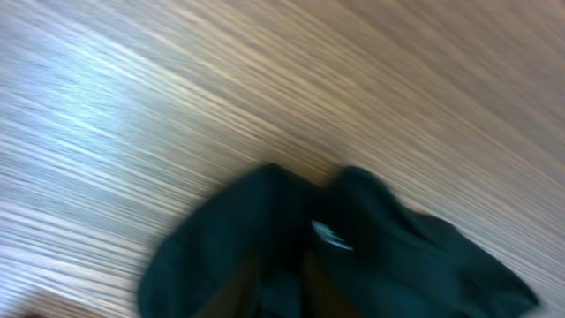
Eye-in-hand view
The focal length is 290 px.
Looking through the camera, the small white label @ x=329, y=233 is about 14.0 cm away.
Measured against the claw, the small white label @ x=329, y=233 lies right.
